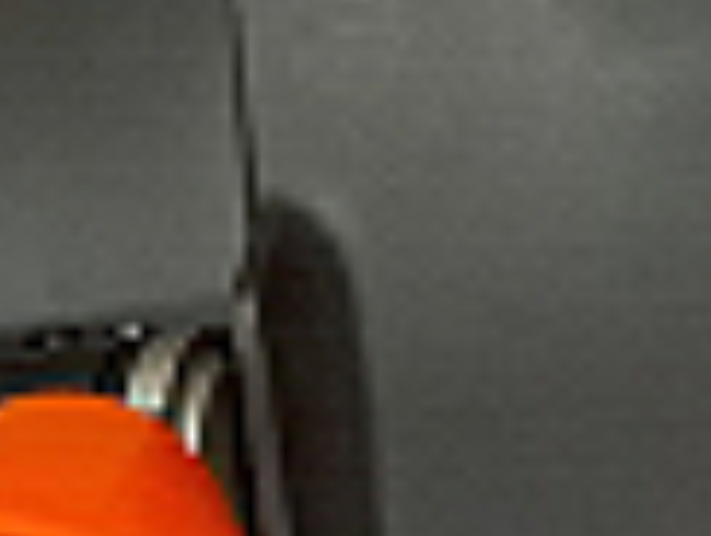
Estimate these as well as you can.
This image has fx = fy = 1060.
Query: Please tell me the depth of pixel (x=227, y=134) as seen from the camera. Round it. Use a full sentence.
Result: The range from the camera to pixel (x=227, y=134) is 49 centimetres.
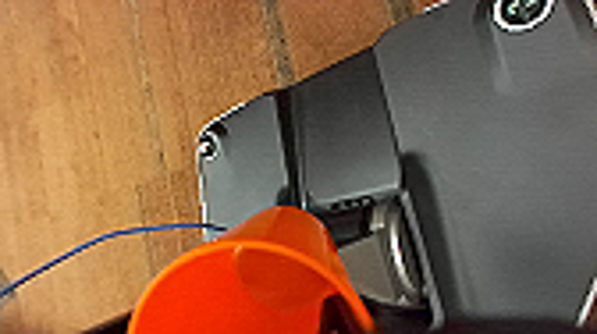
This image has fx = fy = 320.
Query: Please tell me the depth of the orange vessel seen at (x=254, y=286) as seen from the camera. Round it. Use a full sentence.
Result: The range from the camera to the orange vessel seen at (x=254, y=286) is 15 centimetres.
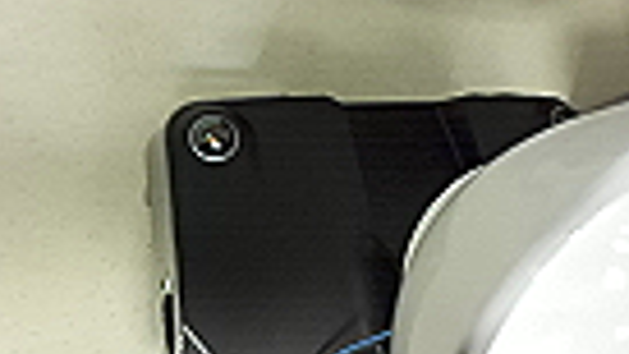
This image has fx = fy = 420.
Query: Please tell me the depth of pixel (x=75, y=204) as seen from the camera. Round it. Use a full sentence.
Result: The range from the camera to pixel (x=75, y=204) is 69 centimetres.
